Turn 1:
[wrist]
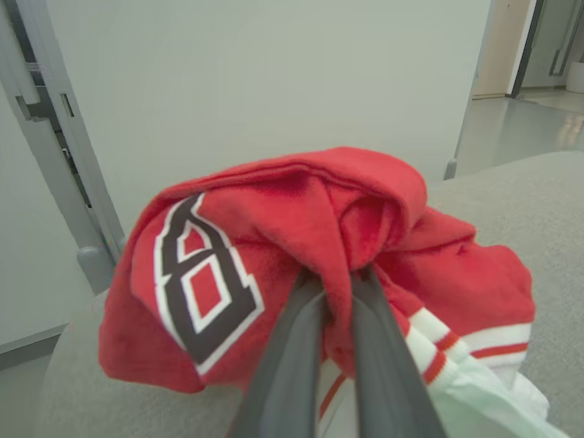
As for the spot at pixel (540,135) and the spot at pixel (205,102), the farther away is the spot at pixel (540,135).
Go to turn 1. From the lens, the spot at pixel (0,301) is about 56.1 centimetres away.
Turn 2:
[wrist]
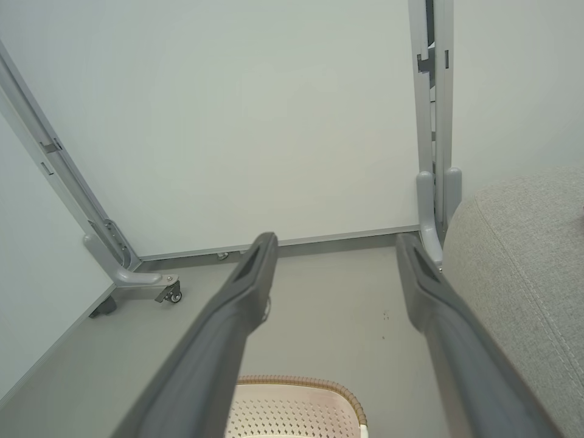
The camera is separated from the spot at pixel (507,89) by 57.4 centimetres.
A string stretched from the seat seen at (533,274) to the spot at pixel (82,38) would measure 95.9 centimetres.
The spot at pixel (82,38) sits 70.9 centimetres from the camera.
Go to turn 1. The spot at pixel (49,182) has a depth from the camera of 51.4 centimetres.
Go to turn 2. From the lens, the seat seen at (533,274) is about 26.2 centimetres away.
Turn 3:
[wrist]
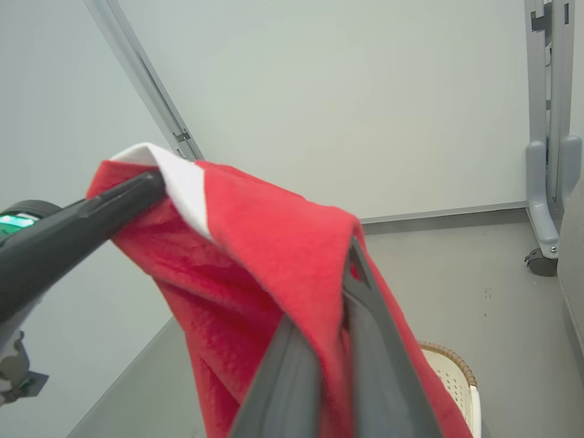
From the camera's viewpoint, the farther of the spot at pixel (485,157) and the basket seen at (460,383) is the spot at pixel (485,157).
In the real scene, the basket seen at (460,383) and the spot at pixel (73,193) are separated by 85.5 centimetres, point to point.
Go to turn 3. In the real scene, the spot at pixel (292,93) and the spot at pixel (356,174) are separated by 28.4 centimetres, point to point.
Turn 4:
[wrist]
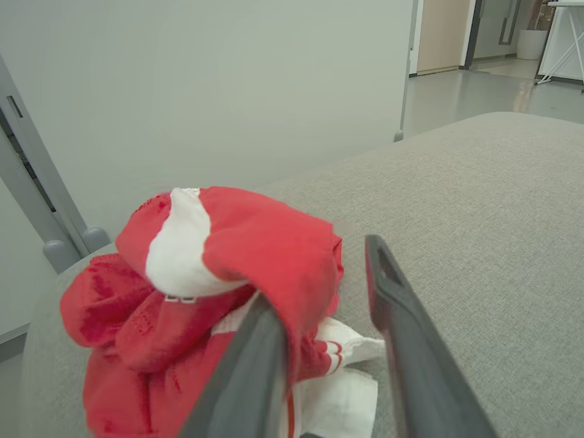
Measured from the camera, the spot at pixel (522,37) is 344.0 centimetres away.
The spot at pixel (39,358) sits 27.5 centimetres from the camera.
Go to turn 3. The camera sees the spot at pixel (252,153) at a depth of 96.2 centimetres.
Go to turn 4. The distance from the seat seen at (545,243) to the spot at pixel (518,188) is 12.5 centimetres.
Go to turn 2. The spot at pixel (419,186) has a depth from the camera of 71.8 centimetres.
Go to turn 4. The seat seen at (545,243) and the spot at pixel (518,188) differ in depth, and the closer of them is the seat seen at (545,243).
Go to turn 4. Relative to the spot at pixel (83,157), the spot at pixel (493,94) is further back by 185.7 centimetres.
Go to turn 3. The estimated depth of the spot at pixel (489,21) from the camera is 53.6 centimetres.
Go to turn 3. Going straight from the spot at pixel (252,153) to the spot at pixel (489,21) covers 69.0 centimetres.
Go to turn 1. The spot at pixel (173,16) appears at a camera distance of 47.5 centimetres.
